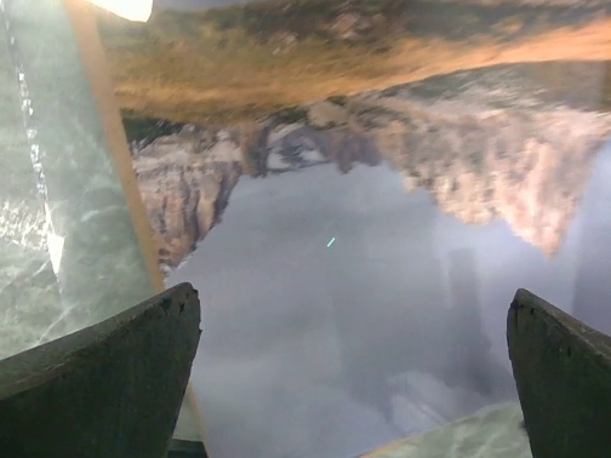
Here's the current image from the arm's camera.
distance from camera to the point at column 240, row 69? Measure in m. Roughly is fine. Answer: I'd estimate 0.24 meters.
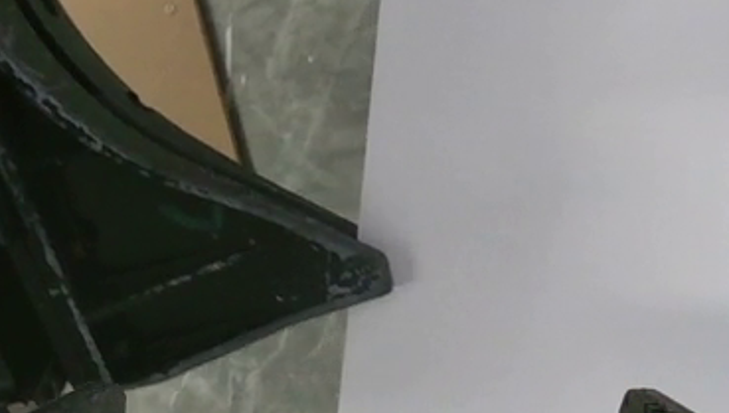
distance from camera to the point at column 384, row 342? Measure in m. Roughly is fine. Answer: I'd estimate 0.30 meters.
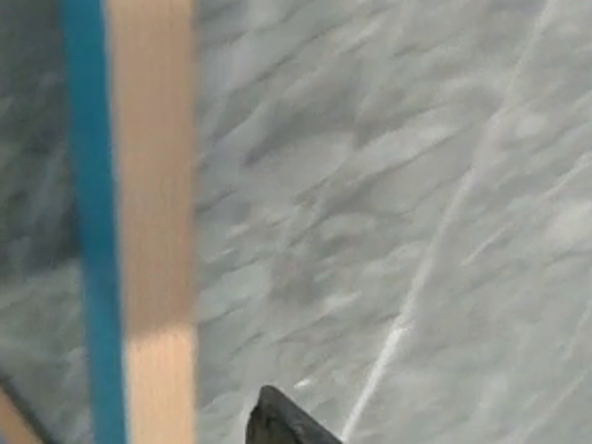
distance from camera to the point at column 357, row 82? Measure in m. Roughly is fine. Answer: I'd estimate 0.19 meters.
